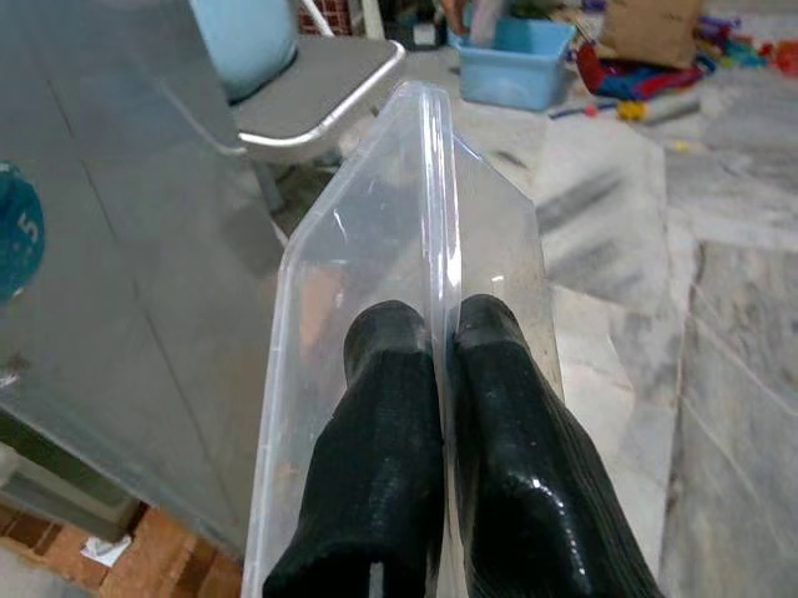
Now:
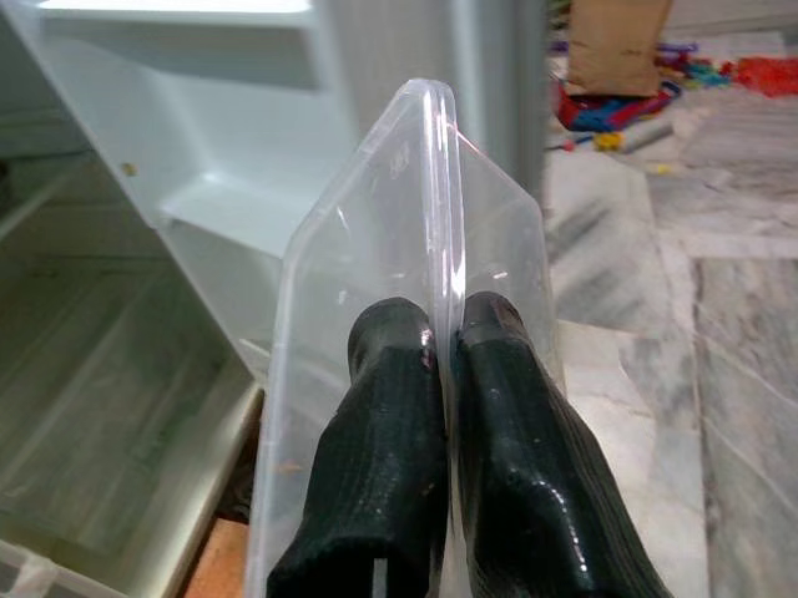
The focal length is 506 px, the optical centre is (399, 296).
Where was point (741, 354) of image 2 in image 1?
[730, 341]
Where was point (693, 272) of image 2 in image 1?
[697, 254]
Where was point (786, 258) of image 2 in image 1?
[791, 252]
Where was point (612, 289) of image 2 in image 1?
[613, 261]
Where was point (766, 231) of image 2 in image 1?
[776, 222]
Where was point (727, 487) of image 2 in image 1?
[694, 466]
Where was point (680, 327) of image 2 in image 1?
[674, 306]
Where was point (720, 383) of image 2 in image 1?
[704, 366]
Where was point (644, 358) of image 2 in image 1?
[633, 332]
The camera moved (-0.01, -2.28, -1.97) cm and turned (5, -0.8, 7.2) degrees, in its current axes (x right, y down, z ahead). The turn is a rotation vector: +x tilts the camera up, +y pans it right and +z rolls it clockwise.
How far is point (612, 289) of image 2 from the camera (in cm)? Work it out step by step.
Match in image 1: (613, 261)
Lens distortion: small
Without the rotation = (613, 261) rotated by (-5, 0.8, -7.2) degrees = (617, 278)
Shift in y = 278 − 289 = -11 px
Pixels from centre = 278 − 296 = -18 px
Depth = (focal length × move down − pixels from centre × move ahead) ÷ shift = (506 × (-2.28) − (-18) × (-1.97)) ÷ (-11) = (-1153.68 − 35.46) ÷ (-11) = -1189.14 ÷ (-11) = 108.1 cm
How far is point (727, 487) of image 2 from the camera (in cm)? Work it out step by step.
Match in image 1: (694, 466)
Lens distortion: small
Without the rotation = (694, 466) rotated by (-5, 0.8, -7.2) degrees = (736, 477)
Shift in y = 477 − 487 = -10 px
Pixels from centre = 477 − 296 = 181 px
Depth = (focal length × move down − pixels from centre × move ahead) ÷ shift = (506 × (-2.28) − 181 × (-1.97)) ÷ (-10) = (-1153.68 − (-356.57)) ÷ (-10) = -797.11 ÷ (-10) = 79.7 cm
